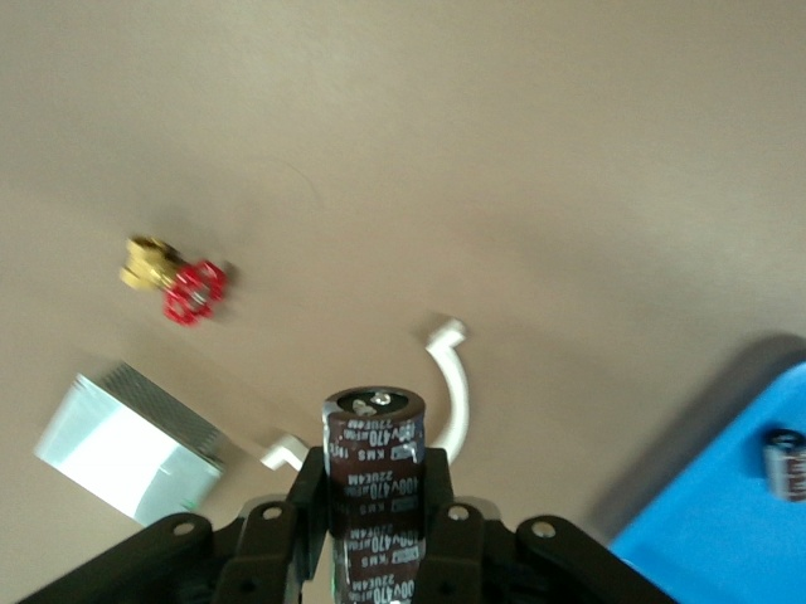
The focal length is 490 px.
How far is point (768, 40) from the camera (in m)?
0.299
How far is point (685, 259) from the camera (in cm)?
34.4
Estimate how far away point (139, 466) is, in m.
0.395
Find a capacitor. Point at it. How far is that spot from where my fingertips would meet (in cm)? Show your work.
Where the fingertips would meet: at (376, 491), depth ~ 16.4 cm
Capacitor: at (785, 446), depth ~ 35.4 cm
Ahead = object depth - fingertip depth = 35.4 - 16.4 = 19.0 cm
Right of the fingertips ~ 28.7 cm
Down from the fingertips ~ 3.9 cm
Distance = sqrt(ahead**2 + right**2 + down**2) = sqrt(19.0**2 + 28.7**2 + 3.9**2) = 34.6 cm
